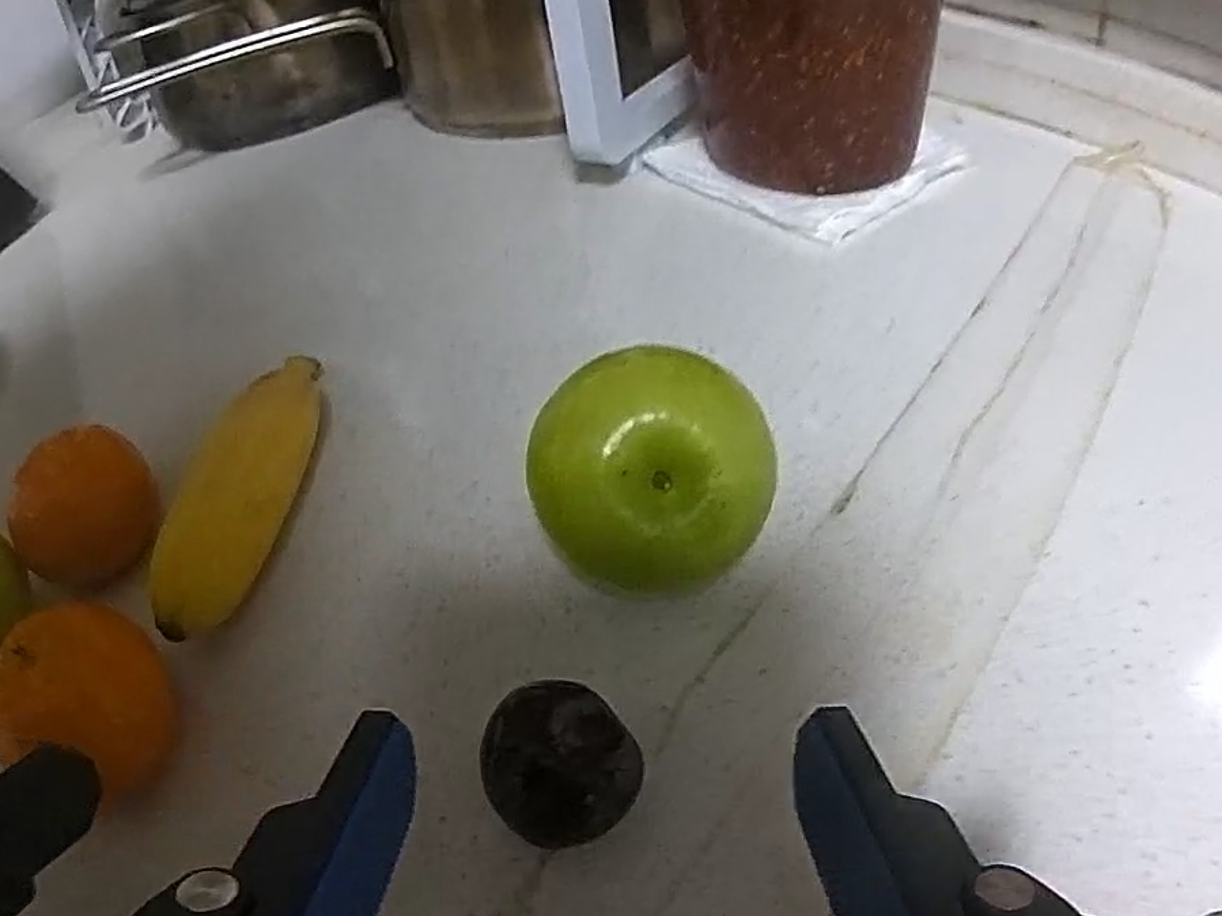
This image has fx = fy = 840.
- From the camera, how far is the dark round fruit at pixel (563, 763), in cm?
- 13.8 cm
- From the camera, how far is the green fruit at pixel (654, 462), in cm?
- 15.8 cm
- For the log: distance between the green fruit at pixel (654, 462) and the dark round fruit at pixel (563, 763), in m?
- 0.058 m
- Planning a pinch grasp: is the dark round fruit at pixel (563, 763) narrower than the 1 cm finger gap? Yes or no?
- No
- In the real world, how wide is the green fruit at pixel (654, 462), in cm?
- 4.9 cm
